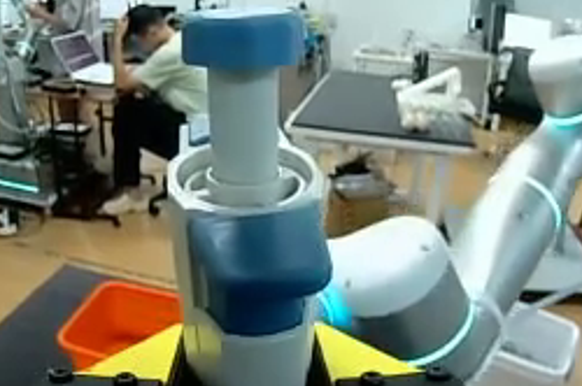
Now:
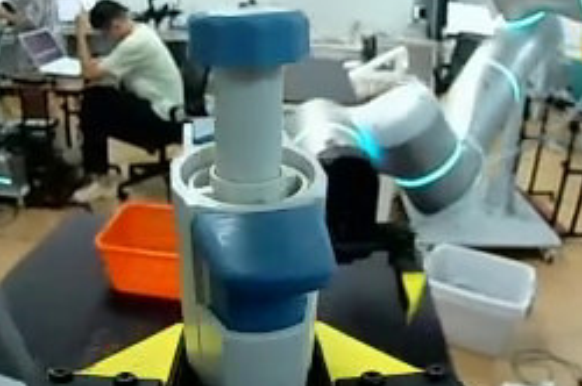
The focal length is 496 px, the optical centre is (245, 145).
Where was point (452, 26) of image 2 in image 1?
[509, 39]
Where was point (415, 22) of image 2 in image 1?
[471, 32]
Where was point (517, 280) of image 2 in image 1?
[561, 341]
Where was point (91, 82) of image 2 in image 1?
[123, 92]
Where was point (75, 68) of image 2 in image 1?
[108, 76]
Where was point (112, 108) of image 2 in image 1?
[144, 119]
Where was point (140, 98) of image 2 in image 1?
[175, 110]
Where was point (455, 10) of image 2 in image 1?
[513, 22]
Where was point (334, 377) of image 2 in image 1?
on the gripper
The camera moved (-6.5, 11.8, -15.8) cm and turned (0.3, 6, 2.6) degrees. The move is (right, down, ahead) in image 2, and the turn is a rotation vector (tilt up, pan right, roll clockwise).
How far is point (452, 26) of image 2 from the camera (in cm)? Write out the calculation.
In image 1: (509, 39)
Lens distortion: too large to triangulate
Depth ≈ 488.1 cm
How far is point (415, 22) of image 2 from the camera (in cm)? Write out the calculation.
In image 1: (471, 32)
Lens distortion: too large to triangulate
Depth ≈ 512.1 cm
